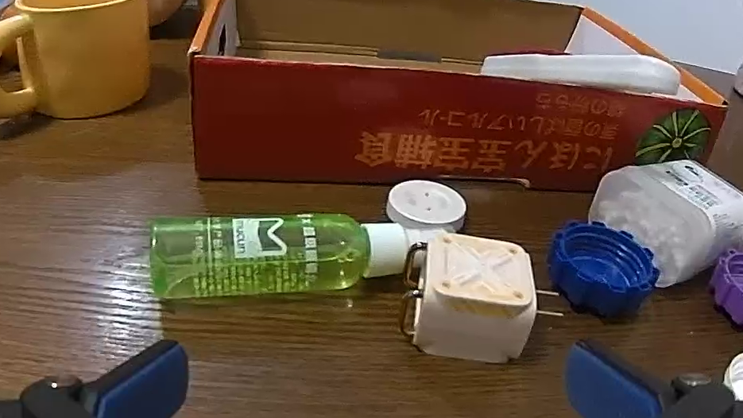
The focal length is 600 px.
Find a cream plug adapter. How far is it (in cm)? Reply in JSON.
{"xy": [474, 298], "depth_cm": 20.9}
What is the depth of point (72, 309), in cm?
21.7
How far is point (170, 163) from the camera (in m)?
0.323
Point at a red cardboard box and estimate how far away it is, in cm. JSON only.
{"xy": [446, 137], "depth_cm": 31.4}
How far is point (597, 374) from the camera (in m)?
0.120
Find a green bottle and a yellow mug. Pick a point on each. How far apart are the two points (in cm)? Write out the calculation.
Green bottle: pixel (256, 257), depth ≈ 22.2 cm
Yellow mug: pixel (69, 58), depth ≈ 32.9 cm
Gap across the image ≈ 18.4 cm
Depth gap = 32.9 − 22.2 = 10.7 cm
Straight-line distance = √(gap across the image² + depth gap²) = √(18.4² + 10.7²) = 21.3 cm
